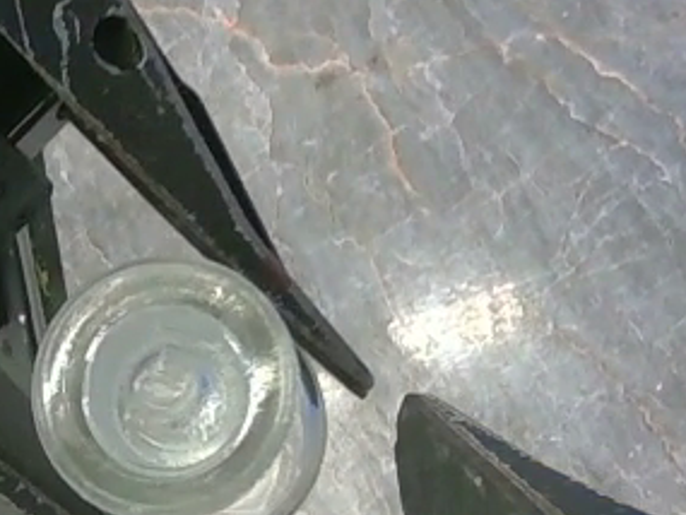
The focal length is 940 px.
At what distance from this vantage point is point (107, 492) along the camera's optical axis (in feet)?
0.415

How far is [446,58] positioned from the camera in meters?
0.456

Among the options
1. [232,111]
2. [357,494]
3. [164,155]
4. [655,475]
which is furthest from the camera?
[232,111]

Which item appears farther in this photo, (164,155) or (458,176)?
(458,176)

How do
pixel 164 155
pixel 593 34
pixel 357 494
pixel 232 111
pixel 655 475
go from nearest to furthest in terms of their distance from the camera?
pixel 164 155 → pixel 655 475 → pixel 357 494 → pixel 593 34 → pixel 232 111

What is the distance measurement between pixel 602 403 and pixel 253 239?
0.893 feet

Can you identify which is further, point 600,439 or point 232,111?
point 232,111

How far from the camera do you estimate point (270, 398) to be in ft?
0.425

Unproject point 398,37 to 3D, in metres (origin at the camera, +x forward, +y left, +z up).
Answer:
(0.466, -0.025, 0.105)

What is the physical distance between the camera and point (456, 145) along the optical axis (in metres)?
0.444

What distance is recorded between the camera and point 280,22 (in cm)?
48.5

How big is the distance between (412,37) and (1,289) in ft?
0.810

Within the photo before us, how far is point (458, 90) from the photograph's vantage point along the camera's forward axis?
1.480ft

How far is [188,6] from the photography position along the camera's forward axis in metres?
0.503

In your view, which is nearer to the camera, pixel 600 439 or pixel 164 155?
pixel 164 155

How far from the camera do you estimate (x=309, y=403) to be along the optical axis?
13.8cm

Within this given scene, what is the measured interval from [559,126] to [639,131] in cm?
3.2

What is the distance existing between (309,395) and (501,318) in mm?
290

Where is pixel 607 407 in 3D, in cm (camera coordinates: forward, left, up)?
(39.9, -10.4, -6.1)

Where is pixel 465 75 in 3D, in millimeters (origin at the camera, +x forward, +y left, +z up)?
(452, -55, 83)

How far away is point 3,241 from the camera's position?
7.81 inches

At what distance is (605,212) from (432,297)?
79mm
